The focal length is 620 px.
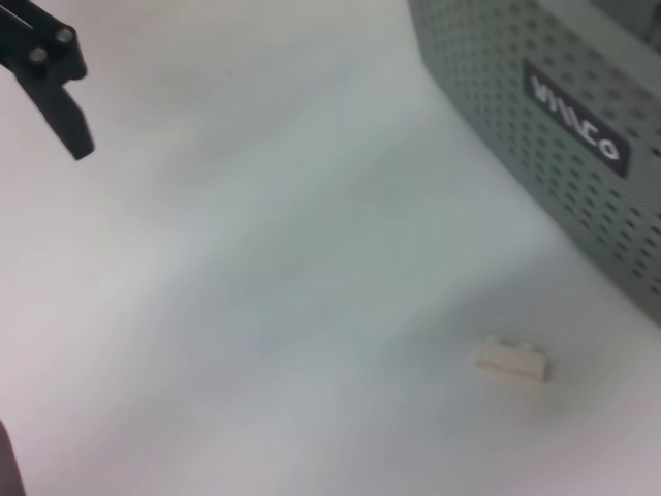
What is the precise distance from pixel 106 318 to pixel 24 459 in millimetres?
88

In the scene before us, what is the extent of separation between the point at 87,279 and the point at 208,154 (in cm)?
11.0

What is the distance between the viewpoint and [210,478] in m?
0.319

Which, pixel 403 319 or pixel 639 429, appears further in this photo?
pixel 403 319

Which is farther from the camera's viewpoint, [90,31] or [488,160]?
[90,31]

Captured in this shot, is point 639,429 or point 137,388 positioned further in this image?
point 137,388

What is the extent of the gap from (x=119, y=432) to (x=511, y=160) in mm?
254

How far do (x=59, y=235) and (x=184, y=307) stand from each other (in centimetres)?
11.4

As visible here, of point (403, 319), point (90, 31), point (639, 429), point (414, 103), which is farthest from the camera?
point (90, 31)

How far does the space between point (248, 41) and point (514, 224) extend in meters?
0.236

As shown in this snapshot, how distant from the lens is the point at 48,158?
1.475 ft

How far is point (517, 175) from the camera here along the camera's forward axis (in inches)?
12.72

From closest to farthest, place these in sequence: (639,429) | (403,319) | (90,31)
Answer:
(639,429) < (403,319) < (90,31)

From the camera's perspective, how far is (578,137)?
236 millimetres

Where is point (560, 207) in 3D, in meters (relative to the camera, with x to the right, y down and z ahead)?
(0.106, -0.021, 0.298)

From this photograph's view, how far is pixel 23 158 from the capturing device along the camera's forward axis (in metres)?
0.456

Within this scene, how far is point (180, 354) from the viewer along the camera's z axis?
1.162ft

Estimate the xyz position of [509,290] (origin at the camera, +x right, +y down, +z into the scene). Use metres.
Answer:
(0.088, 0.020, 0.321)

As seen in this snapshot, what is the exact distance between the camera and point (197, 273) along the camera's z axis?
1.230 ft

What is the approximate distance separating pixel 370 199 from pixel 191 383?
0.474 feet

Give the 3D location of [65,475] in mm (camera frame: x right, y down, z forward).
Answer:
(-147, 121, 341)

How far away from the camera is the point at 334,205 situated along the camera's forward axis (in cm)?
37.0

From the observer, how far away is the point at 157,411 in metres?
0.343
